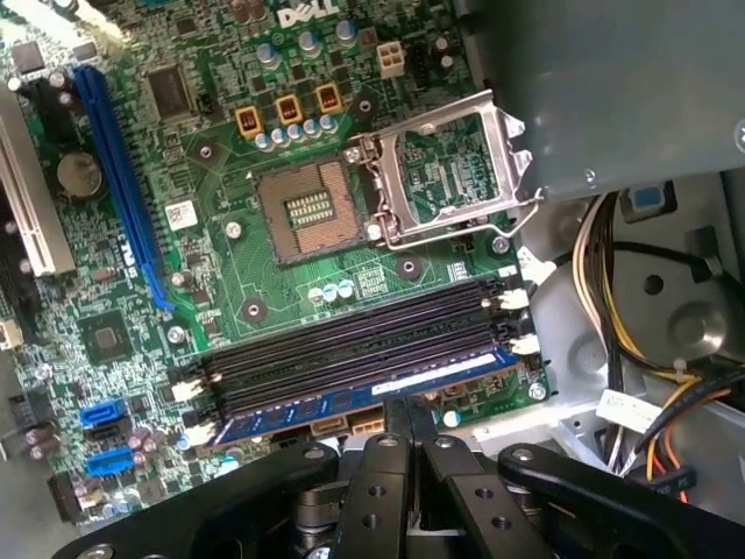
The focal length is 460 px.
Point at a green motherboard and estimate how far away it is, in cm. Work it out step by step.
Position in the image: (241, 98)
Edges: (75, 263), (517, 263)
Apparent size = 517 - 75 = 442 px
Actual size ≈ 20.6 cm
Depth = focal length × actual size / apparent size = 460 × 20.6 / 442 = 21.4 cm
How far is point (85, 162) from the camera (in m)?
0.202
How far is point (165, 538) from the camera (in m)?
0.079
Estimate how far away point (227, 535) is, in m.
0.090
